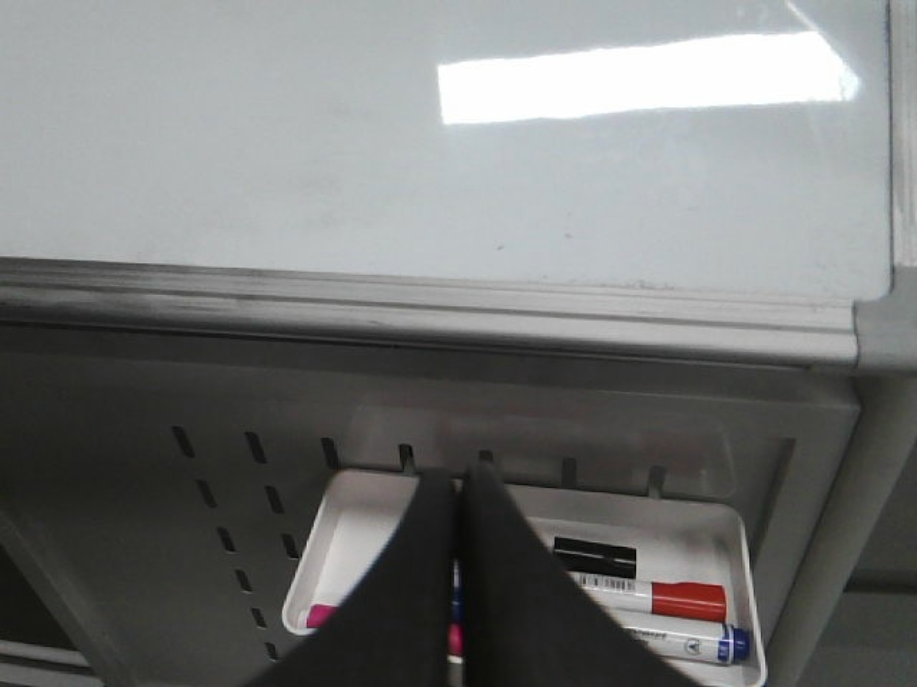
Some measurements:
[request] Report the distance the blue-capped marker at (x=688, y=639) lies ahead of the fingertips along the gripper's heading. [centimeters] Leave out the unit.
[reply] 13.9
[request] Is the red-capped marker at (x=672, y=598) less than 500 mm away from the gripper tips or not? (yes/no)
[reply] yes
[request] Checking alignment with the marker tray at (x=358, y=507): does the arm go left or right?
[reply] left
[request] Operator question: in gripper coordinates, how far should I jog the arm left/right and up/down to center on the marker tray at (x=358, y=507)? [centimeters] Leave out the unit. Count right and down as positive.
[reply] -5.1, 14.0
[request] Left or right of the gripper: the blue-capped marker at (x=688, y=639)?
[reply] right
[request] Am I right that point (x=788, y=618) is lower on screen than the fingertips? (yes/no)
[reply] yes
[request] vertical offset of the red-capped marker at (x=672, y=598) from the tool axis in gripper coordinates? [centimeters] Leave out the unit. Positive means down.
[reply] 15.5
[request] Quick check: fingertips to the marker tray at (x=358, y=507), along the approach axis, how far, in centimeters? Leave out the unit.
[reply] 20.5
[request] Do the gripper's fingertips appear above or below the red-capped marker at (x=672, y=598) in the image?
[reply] above
